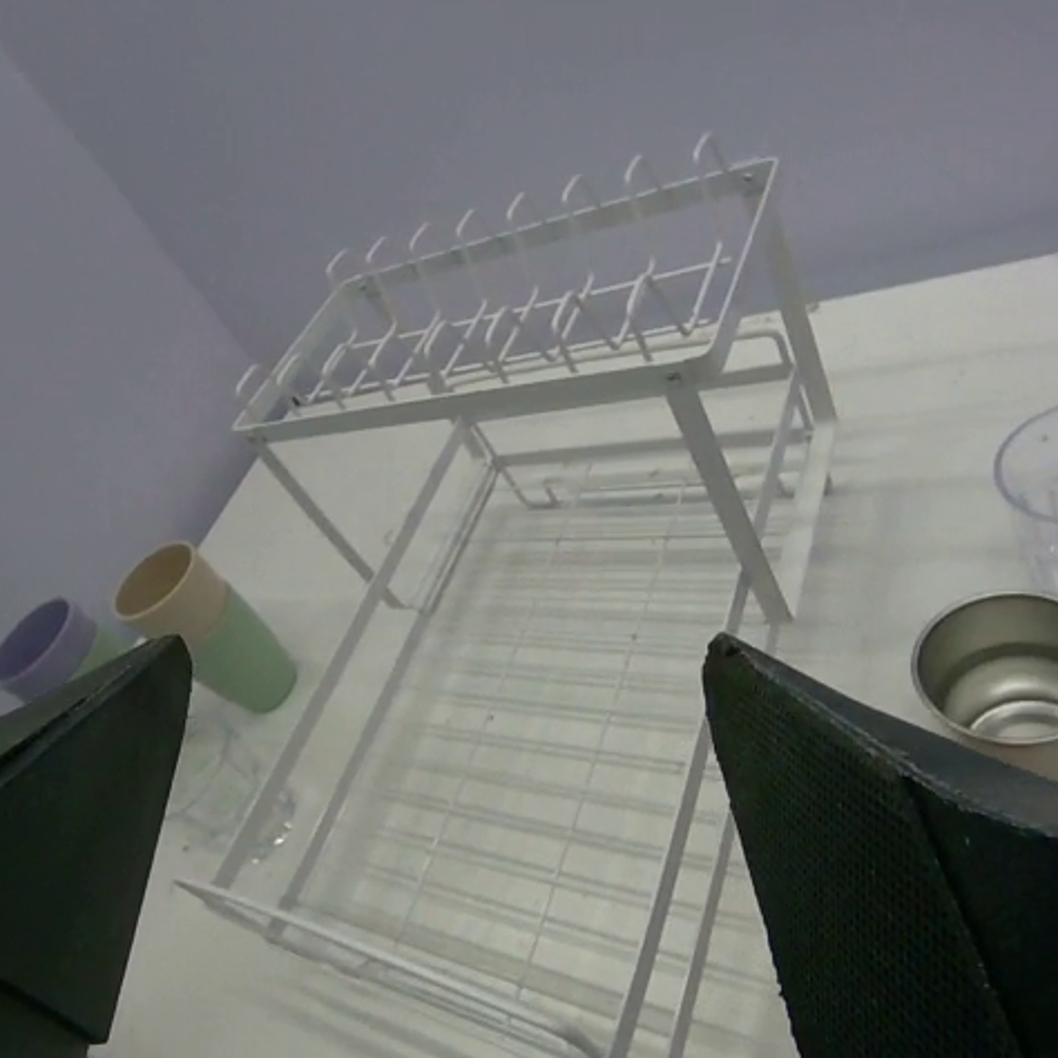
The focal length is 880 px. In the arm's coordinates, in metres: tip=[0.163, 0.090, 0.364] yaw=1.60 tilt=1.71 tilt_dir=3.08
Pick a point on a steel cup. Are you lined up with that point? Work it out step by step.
Steel cup: at (1018, 679)
Where the gripper would land if lowered straight down: below the picture
Offset right in the picture ≈ 0.129 m
Offset up in the picture ≈ 0.171 m
Picture right, in the arm's axes = (cos(yaw), sin(yaw)) = (cos(1.60), sin(1.60)) = (-0.029, 1.000)
Picture up, in the arm's axes = (-sin(yaw), cos(yaw)) = (-1.000, -0.029)
Move = offset right * picture right + offset up * picture up = 0.129 * (-0.029, 1.000) + 0.171 * (-1.000, -0.029) = (-0.175, 0.124) m
New position = tip + move = (0.163, 0.090) + (-0.175, 0.124) = (-0.012, 0.214) m
Length of the move = sqrt((-0.175)^2 + 0.124^2) = 0.214 m
Lined up (within 0.02 m)? 0.214 >= 0.02, so no
